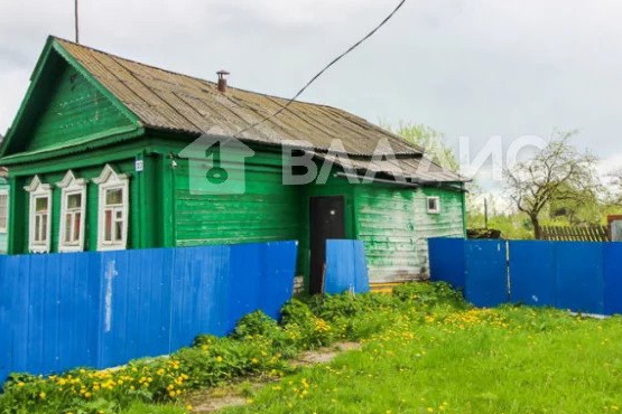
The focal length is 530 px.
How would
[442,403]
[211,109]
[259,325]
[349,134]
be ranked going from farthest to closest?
[349,134]
[211,109]
[259,325]
[442,403]

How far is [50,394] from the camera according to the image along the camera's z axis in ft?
18.7

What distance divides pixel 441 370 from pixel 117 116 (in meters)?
8.79

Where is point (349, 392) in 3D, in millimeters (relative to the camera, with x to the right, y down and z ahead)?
(426, 1959, 5741)

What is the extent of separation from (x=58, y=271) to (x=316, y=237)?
7112 millimetres

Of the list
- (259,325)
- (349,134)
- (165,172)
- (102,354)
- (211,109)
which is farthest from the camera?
(349,134)

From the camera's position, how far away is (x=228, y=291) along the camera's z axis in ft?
26.6

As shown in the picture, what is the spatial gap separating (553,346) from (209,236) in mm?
6920

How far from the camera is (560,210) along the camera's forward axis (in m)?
27.6

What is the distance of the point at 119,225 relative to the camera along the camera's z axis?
11625 millimetres

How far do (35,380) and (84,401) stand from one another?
0.66 m

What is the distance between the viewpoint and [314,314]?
953cm

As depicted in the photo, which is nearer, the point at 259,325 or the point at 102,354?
the point at 102,354

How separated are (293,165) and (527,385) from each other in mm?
8292

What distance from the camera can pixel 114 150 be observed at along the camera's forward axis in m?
11.5

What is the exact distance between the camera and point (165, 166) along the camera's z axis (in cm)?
1070

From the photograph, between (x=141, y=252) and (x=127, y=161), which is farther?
(x=127, y=161)

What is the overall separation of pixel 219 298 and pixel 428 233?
7.47 m

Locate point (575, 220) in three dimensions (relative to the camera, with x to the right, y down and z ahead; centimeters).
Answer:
(1428, 75, 2738)

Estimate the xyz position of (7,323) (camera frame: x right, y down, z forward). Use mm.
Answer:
(-3077, 1180, 5832)

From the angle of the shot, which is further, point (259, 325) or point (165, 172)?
point (165, 172)

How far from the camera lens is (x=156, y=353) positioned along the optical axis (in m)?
7.09

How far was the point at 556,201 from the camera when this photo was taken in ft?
87.2
